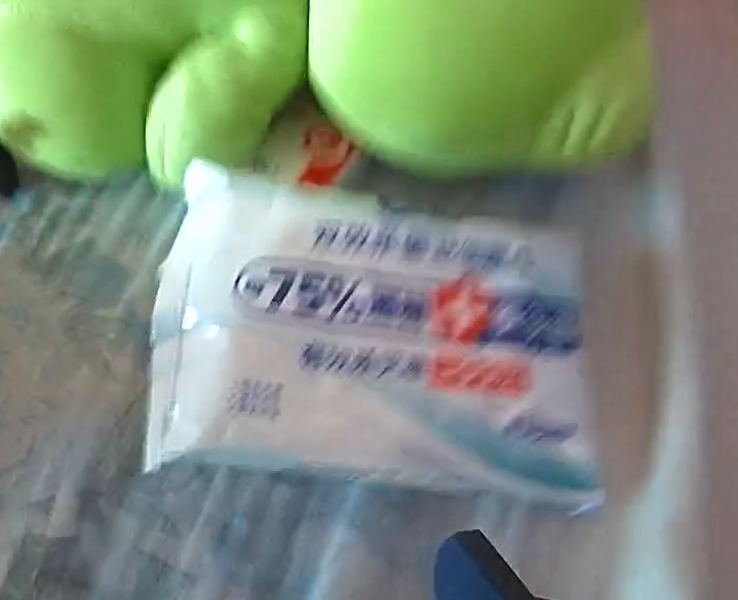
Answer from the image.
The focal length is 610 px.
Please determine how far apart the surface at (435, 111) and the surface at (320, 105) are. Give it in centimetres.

3.8cm

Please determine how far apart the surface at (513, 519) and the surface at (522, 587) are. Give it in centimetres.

4.9cm

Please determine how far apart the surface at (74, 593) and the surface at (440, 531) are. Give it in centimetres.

8.8cm

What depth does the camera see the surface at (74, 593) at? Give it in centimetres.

12.0cm

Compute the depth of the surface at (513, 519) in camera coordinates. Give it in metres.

0.137m

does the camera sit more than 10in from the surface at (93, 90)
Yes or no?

no

